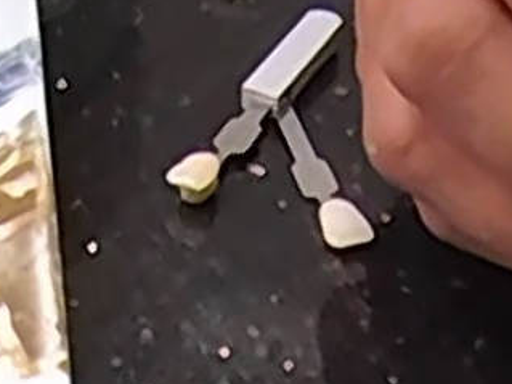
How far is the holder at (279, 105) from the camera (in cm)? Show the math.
Edges: (330, 10), (330, 248)
Actual span ≈ 4.7 cm
Span in pixels = 248 - 10 = 238 px
Focal length ≈ 1230 px
Distance = focal length * actual span / span in pixels = 1230 * 4.7 / 238 = 24.3 cm
